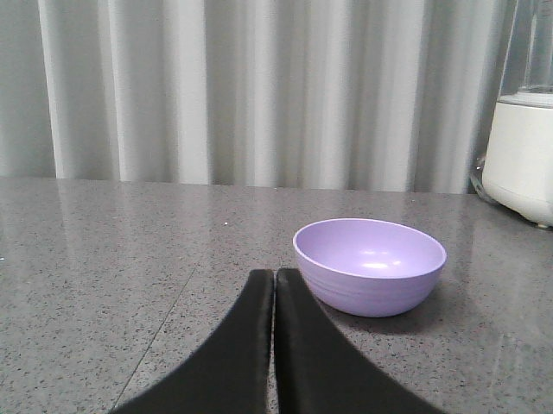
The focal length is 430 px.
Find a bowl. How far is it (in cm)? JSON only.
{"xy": [369, 267], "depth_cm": 43.6}
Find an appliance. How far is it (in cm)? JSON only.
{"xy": [517, 176], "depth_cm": 61.5}
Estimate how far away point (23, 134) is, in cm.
84.3
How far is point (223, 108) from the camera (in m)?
0.79
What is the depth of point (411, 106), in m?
0.74
